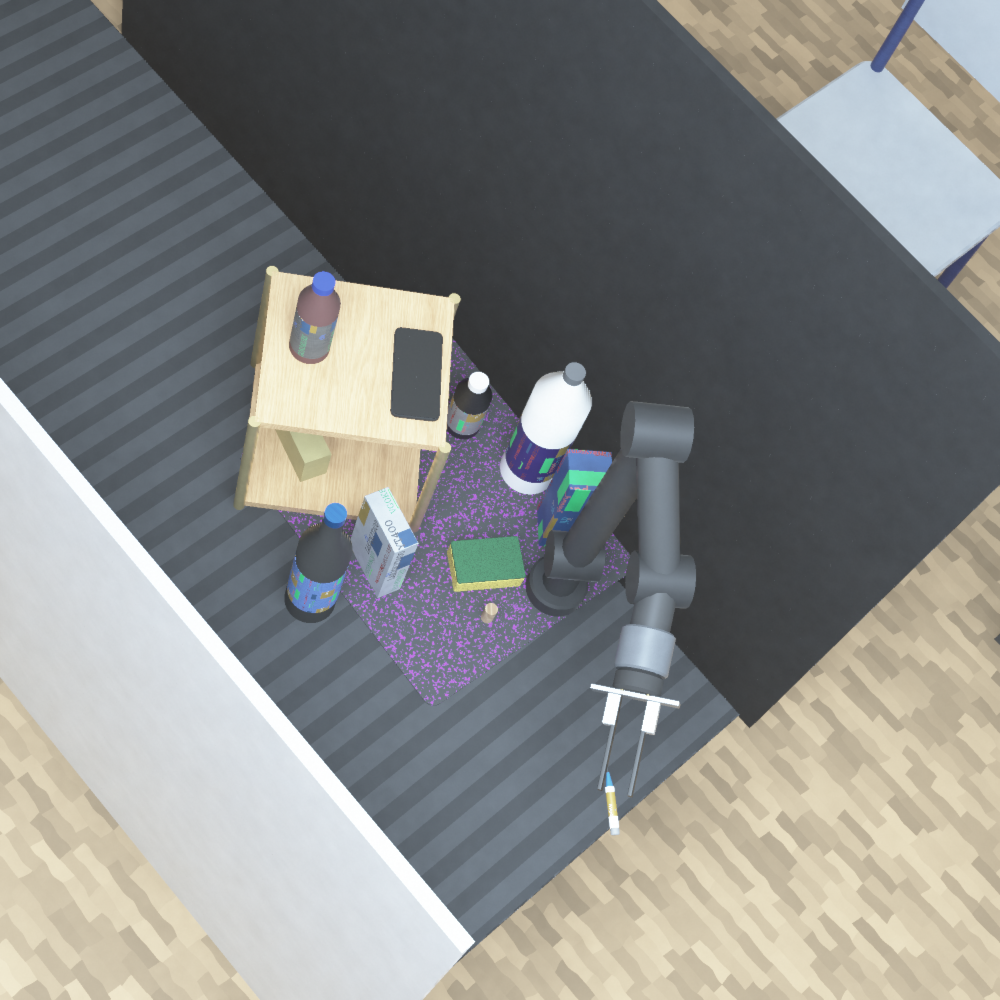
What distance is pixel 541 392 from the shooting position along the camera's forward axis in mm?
2626

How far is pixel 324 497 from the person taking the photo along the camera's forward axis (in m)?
2.74

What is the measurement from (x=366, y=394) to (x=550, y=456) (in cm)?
32.6

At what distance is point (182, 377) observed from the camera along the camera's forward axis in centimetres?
279.9

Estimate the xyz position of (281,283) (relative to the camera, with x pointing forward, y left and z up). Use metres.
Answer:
(2.592, 0.311, 0.308)

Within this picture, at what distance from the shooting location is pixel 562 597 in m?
2.73

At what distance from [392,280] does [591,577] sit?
113.7 cm

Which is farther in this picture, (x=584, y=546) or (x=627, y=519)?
(x=627, y=519)

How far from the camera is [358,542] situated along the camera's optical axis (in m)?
2.69

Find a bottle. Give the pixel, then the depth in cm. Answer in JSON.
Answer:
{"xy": [546, 429], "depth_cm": 265.0}

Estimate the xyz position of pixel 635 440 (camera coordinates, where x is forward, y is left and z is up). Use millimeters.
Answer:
(2243, -167, 73)

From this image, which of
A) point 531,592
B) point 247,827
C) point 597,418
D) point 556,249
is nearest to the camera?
point 247,827

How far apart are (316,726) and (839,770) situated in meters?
1.30

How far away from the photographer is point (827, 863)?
11.203ft

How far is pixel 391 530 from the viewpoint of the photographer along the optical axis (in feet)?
8.43

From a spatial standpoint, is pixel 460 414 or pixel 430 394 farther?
pixel 460 414

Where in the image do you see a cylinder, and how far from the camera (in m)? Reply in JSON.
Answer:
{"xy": [489, 613], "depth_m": 2.695}

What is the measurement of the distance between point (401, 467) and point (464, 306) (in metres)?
0.71

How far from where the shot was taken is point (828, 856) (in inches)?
134.70
